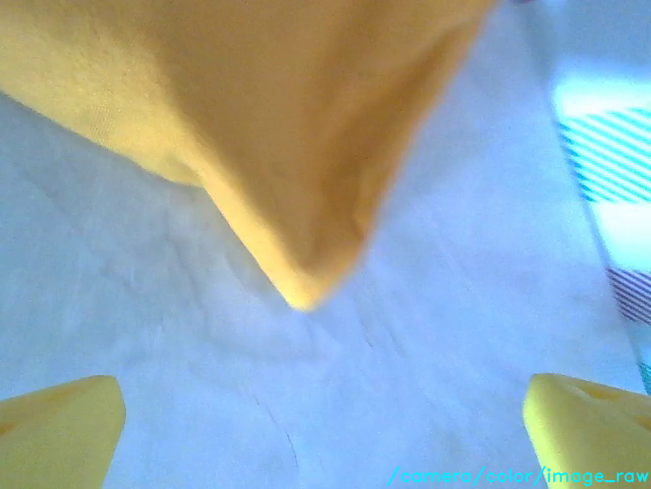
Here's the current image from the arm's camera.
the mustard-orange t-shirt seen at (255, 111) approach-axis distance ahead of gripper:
54 millimetres
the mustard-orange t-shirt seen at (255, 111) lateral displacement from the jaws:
20 millimetres left
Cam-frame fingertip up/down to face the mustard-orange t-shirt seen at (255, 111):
up
